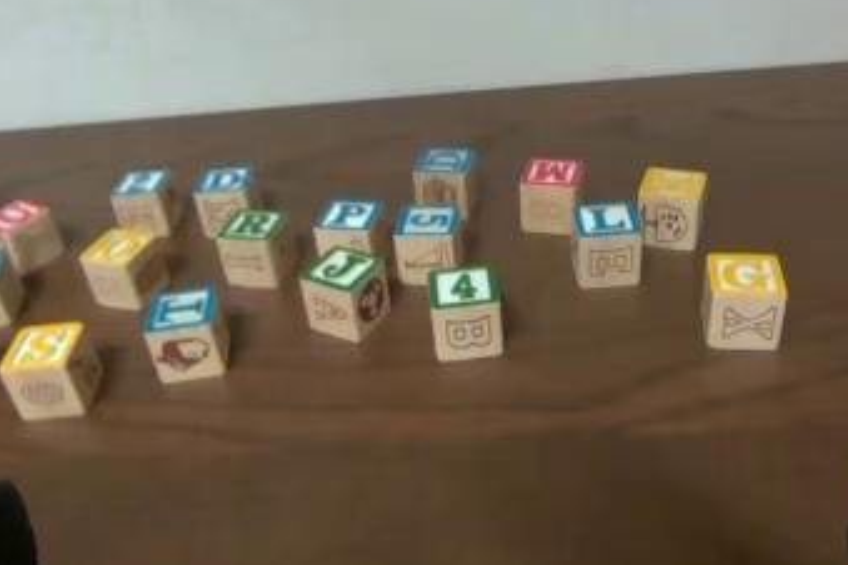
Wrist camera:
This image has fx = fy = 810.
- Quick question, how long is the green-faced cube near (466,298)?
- It's about 4.1 centimeters long.
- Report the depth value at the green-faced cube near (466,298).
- 35.3 centimeters or so.
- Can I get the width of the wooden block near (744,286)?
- The wooden block near (744,286): about 3.3 centimeters.
